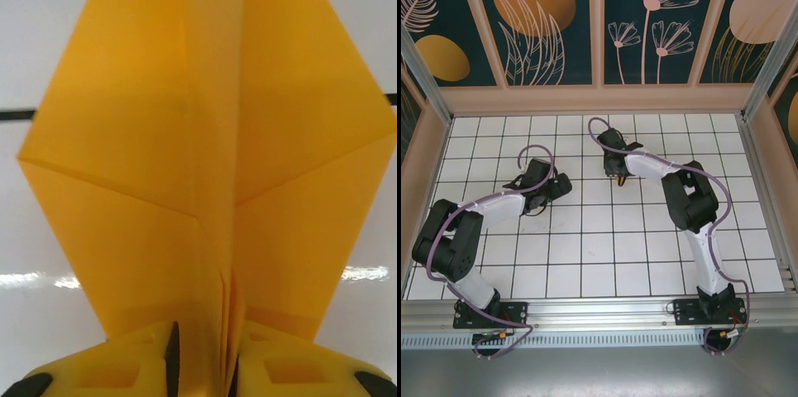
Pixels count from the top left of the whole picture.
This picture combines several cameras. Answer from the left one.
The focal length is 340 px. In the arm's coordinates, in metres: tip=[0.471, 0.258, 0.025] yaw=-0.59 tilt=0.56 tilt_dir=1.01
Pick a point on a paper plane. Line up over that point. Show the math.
Paper plane: at (177, 173)
Where the gripper would land: (201, 333)
Gap right in the image ≈ -0.006 m
Gap up in the image ≈ 0.047 m
Image right, in the arm's axes = (cos(yaw), sin(yaw)) = (cos(-0.59), sin(-0.59)) = (0.831, -0.556)
Image up, in the arm's axes = (-sin(yaw), cos(yaw)) = (0.556, 0.831)
Move = gap right × image right + gap up × image up = -0.006 × (0.831, -0.556) + 0.047 × (0.556, 0.831) = (0.021, 0.042) m
Target = tip + move = (0.471, 0.258) + (0.021, 0.042) = (0.492, 0.300) m
Distance to move = √(0.021² + 0.042²) = 0.047 m
Lined up before moving (within 0.02 m)? 0.047 ≥ 0.02, so no
